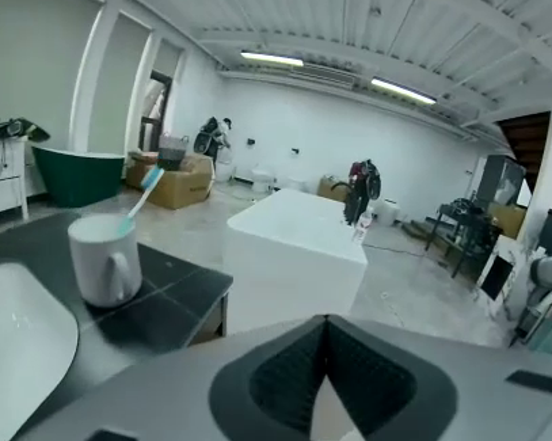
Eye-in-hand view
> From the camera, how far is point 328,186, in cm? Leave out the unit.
385.1
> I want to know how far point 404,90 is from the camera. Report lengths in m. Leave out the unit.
2.480
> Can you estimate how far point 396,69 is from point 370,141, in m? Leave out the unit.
1.784
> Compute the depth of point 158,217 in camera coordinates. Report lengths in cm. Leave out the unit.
222.4
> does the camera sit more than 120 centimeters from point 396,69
Yes
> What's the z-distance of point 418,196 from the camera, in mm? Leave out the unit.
3936
